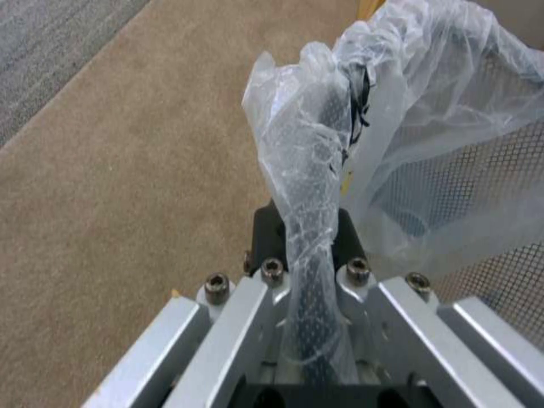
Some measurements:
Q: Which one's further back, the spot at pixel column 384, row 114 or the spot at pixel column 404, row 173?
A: the spot at pixel column 404, row 173
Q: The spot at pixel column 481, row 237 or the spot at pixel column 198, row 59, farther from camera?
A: the spot at pixel column 198, row 59
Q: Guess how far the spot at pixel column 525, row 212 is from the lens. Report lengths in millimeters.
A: approximately 182 mm
